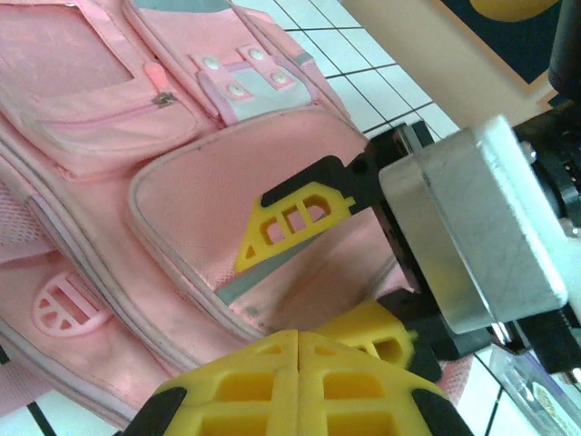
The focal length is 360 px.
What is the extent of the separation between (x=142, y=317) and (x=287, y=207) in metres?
0.087

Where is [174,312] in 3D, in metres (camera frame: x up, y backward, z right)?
(-0.045, -0.175, -0.056)

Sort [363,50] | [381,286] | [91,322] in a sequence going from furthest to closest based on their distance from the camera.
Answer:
[363,50] > [381,286] > [91,322]

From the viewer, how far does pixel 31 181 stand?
17.5 centimetres

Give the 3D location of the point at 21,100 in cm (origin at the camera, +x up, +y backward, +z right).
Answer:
(6.5, -19.4, -14.6)

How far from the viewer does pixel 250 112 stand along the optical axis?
27.9 cm

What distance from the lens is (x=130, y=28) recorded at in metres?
0.281

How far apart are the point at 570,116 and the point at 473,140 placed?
0.076 metres

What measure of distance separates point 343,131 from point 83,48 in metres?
0.206

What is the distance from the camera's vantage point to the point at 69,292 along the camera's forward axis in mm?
179

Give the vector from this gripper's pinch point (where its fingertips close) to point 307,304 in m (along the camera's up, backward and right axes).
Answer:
(-0.012, -0.104, 0.009)

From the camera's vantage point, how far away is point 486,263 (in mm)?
114

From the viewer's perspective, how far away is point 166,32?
29.3 centimetres

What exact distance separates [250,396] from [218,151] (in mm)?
188

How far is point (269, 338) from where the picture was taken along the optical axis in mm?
86

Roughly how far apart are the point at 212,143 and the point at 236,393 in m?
0.192

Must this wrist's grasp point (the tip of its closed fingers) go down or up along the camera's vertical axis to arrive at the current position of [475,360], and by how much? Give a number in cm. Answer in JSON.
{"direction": "down", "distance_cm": 10.3}

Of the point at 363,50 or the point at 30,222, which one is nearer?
the point at 30,222

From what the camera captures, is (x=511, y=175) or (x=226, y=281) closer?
(x=511, y=175)

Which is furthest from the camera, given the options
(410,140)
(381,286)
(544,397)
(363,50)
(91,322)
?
(363,50)

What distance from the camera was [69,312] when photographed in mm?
176

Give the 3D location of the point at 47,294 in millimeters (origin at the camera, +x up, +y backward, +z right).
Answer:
(-37, -174, -118)

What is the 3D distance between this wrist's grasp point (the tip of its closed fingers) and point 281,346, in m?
0.014

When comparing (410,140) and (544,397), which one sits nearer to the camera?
(410,140)

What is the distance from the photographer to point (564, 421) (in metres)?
0.334

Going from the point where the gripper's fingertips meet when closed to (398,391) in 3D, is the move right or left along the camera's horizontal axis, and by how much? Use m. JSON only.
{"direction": "right", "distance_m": 0.018}

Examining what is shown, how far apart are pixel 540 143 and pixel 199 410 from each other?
6.15 inches
